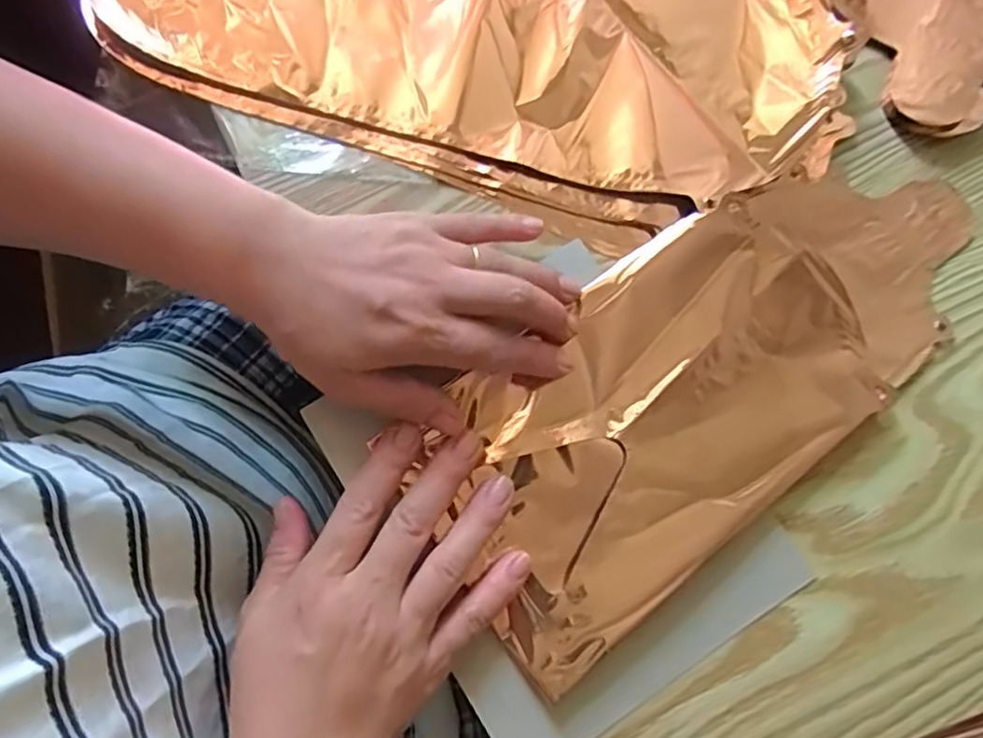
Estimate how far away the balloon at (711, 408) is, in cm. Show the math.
Endpoints: (498, 628), (967, 206)
True size ≈ 30.5 cm
Size in the image = sqrt((967 - 498)^2 + (628 - 206)^2) = 631 px
Focal length ≈ 650 px
Depth = focal length * true size / size in the image = 650 * 30.5 / 631 = 31.4 cm
